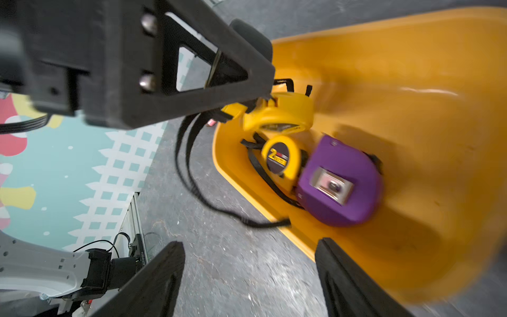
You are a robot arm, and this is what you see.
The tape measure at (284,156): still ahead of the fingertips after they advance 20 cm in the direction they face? no
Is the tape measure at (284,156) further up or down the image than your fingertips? up
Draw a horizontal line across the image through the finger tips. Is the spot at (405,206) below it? no
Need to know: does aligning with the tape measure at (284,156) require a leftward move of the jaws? no
